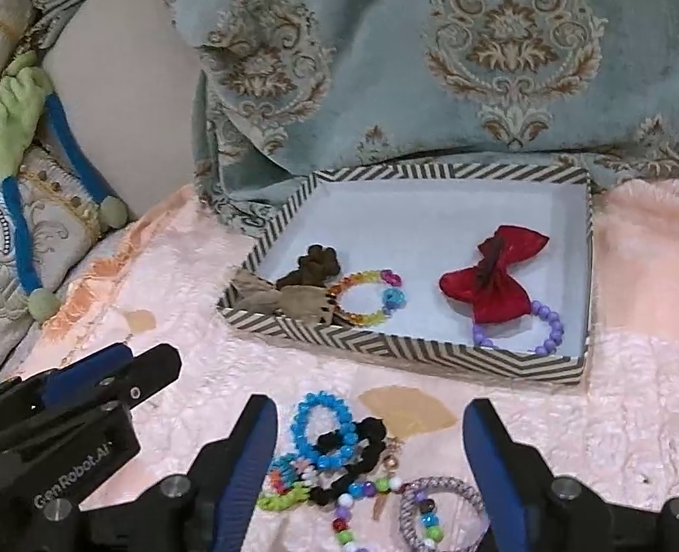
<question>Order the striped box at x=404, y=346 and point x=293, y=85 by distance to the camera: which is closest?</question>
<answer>The striped box at x=404, y=346.</answer>
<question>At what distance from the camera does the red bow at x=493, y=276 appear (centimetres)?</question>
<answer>Roughly 32.4 centimeters.</answer>
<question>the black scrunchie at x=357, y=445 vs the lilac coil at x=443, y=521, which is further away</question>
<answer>The black scrunchie.</answer>
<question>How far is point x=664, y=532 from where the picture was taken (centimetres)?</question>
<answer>Roughly 4.9 centimeters.</answer>
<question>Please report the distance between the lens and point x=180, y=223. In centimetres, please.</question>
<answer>Roughly 64.7 centimeters.</answer>
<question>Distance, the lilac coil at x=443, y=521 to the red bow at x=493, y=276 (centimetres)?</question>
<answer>Roughly 19.5 centimeters.</answer>
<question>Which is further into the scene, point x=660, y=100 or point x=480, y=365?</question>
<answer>Point x=660, y=100.</answer>
